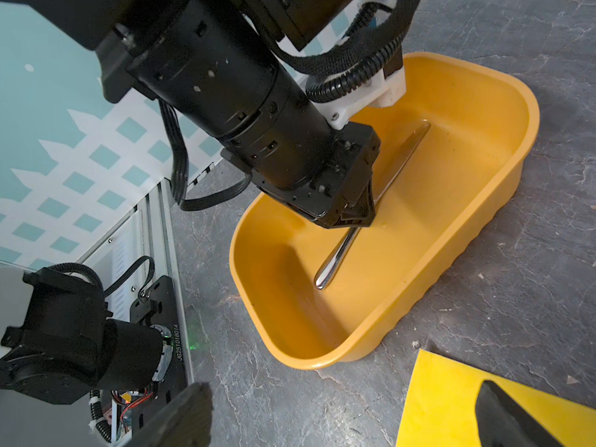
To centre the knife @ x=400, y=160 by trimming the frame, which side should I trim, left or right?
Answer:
left
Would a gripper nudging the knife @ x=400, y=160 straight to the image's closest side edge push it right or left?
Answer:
right
